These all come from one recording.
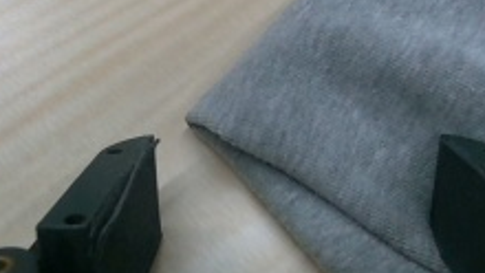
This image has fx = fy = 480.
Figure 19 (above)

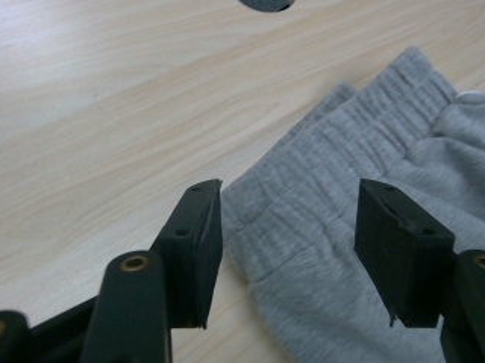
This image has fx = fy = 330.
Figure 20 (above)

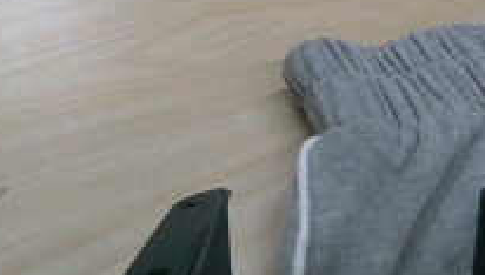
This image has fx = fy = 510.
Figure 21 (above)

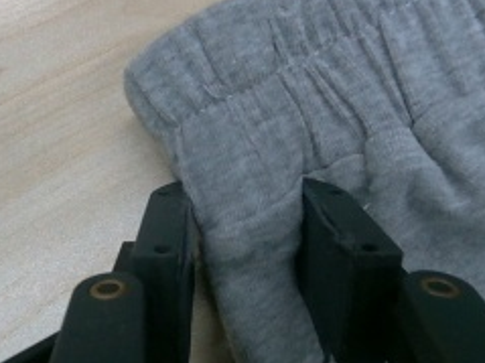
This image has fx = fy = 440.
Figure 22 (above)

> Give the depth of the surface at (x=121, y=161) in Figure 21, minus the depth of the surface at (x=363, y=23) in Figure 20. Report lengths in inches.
-3.1
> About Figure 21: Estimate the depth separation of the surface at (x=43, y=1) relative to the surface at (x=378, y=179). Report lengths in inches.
2.0
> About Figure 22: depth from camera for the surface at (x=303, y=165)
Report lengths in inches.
3.6
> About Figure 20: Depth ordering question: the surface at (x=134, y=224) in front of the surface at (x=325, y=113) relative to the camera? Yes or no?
Yes.
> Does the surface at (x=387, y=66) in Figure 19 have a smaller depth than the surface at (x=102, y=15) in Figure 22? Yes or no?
Yes.
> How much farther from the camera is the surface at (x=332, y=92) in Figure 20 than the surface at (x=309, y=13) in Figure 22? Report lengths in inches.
4.4
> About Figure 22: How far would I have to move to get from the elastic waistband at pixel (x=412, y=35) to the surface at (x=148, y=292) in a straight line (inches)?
3.2
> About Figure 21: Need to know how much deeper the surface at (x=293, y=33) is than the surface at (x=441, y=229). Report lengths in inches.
2.4
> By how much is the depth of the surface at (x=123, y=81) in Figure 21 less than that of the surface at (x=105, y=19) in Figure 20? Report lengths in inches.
1.3
